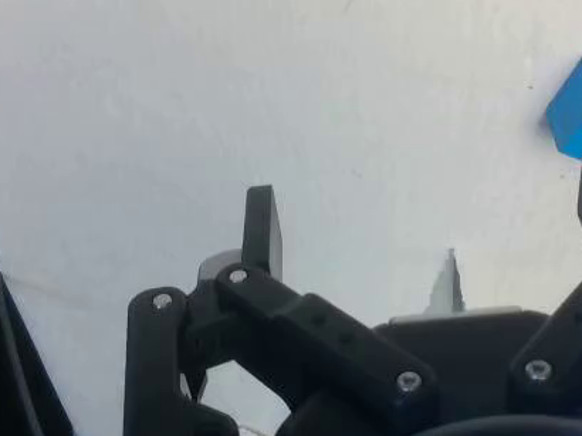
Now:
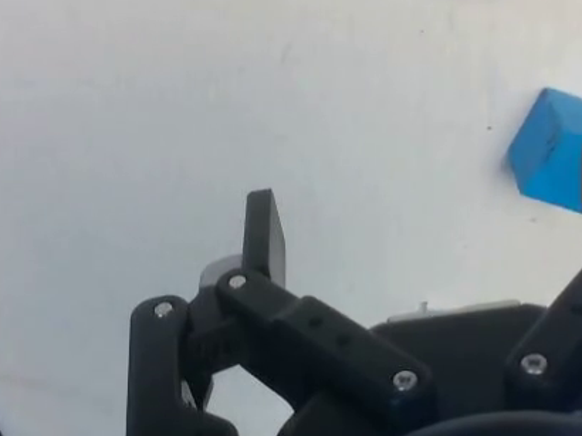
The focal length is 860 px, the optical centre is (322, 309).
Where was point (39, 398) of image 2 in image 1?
[76, 318]
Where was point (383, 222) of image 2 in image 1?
[421, 170]
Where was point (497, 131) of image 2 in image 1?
[537, 90]
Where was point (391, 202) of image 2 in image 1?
[430, 152]
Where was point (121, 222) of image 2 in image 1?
[173, 155]
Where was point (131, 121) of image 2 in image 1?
[194, 59]
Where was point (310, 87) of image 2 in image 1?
[367, 37]
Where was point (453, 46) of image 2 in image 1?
[506, 7]
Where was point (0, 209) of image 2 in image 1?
[60, 135]
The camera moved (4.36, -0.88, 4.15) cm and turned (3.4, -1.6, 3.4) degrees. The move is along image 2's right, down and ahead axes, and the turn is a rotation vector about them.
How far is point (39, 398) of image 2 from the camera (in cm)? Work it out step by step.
In image 1: (76, 318)
Lens distortion: small
With the camera's turn undone = (76, 318) rotated by (-3.4, 1.6, -3.4) degrees = (104, 383)
Disparity in x = 104 - 39 = 65 px
Pixels from centre = 104 - 322 = -218 px
Depth = (focal length · move right - pixels from centre · move ahead) / disparity = (860 · 4.36 - (-218) · 4.15) / 65 = (3749.6 - (-904.7)) / 65 = 4654.3 / 65 = 71.6 cm
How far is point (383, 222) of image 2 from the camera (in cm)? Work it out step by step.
In image 1: (421, 170)
Lens distortion: small
With the camera's turn undone = (421, 170) rotated by (-3.4, 1.6, -3.4) degrees = (438, 215)
Disparity in x = 438 - 383 = 55 px
Pixels from centre = 438 - 322 = 116 px
Depth = (focal length · move right - pixels from centre · move ahead) / disparity = (860 · 4.36 - 116 · 4.15) / 55 = (3749.6 - 481.4) / 55 = 3268.2 / 55 = 59.4 cm
